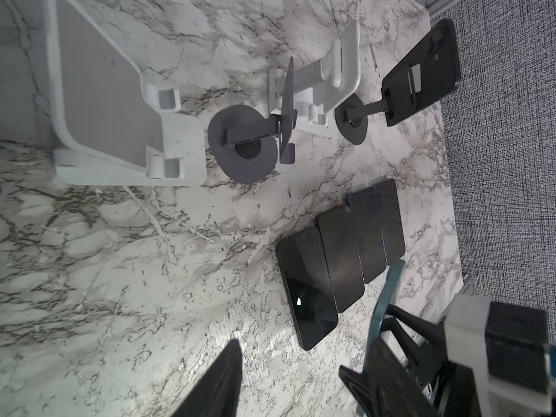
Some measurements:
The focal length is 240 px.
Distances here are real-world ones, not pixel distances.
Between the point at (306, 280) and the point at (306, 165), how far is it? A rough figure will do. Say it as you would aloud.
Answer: fifteen centimetres
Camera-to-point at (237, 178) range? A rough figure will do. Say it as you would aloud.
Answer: twenty-eight centimetres
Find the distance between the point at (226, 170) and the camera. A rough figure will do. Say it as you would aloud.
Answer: twenty-eight centimetres
